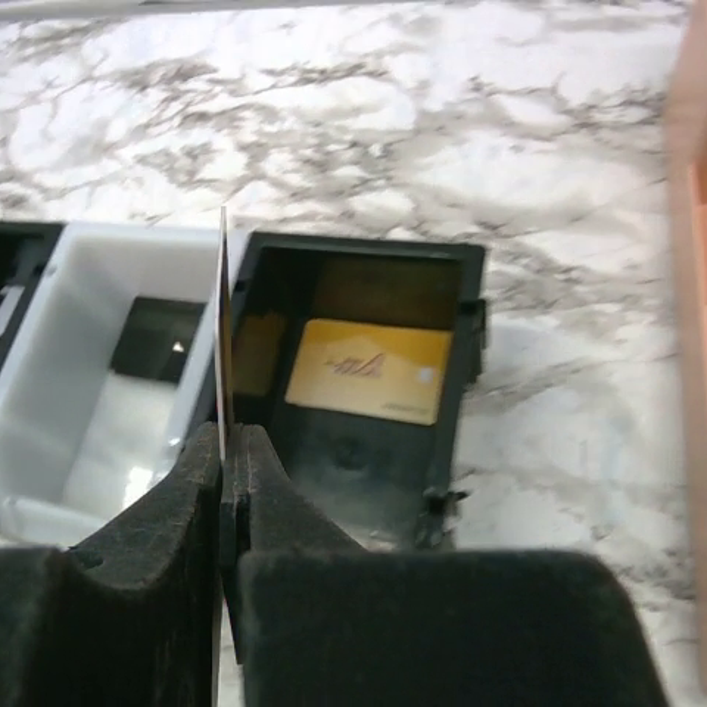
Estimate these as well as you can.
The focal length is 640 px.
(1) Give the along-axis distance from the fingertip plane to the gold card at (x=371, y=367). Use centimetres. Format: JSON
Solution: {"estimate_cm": 14.5}
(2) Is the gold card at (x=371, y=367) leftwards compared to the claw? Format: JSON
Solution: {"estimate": false}
